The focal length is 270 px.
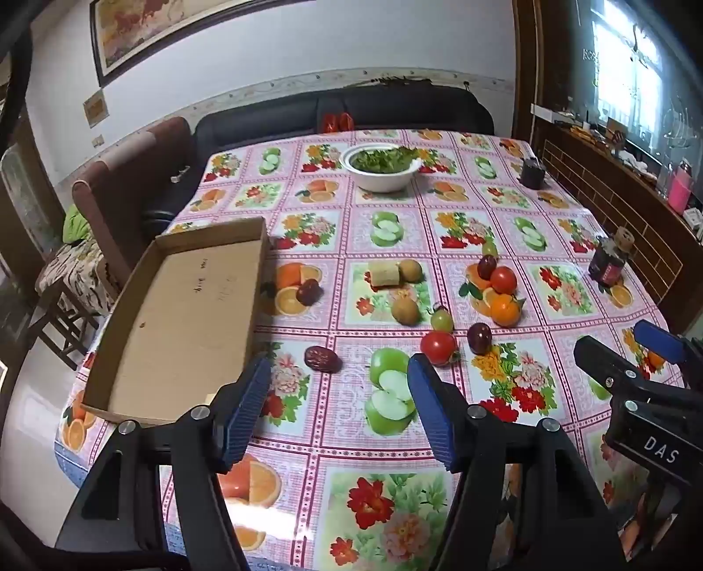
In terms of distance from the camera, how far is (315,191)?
489 millimetres

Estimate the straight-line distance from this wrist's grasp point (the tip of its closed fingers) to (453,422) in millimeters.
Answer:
70

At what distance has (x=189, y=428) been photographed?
0.209 ft

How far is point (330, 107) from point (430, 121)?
0.57 metres

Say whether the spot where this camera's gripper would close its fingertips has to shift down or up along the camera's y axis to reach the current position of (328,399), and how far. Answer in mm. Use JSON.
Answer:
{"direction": "down", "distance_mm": 64}

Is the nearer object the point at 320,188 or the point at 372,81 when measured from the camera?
the point at 320,188

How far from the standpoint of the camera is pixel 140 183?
3.703 feet

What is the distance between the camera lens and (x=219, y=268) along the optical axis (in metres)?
0.36

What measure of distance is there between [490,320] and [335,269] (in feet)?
0.65

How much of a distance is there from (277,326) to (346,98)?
4.843 feet

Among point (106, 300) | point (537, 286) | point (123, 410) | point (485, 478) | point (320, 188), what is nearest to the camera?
point (485, 478)

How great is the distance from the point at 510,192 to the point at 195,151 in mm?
1745

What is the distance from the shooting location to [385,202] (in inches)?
17.22

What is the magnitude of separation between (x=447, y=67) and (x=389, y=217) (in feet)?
5.38

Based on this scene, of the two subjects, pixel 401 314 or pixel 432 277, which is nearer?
pixel 401 314

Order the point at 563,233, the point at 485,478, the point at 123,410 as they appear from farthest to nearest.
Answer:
the point at 563,233, the point at 123,410, the point at 485,478

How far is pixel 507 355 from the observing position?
9.02 inches

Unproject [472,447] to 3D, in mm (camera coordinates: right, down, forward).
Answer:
(38, 45, 60)

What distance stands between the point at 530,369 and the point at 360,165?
41.5 centimetres

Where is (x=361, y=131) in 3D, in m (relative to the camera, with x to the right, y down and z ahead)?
(0.056, -0.375, 0.573)

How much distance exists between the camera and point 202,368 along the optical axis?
0.816ft

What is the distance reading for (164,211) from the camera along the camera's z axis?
1.14 m

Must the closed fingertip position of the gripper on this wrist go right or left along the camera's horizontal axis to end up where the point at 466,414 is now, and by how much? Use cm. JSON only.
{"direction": "right", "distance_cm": 4.1}

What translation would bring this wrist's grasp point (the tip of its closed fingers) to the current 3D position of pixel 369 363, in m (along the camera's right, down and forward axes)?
(0.030, 0.037, 0.117)

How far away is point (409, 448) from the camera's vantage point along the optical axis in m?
0.18

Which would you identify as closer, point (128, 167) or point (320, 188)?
point (320, 188)

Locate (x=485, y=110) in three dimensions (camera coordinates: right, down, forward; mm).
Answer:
(898, -1079, 1206)
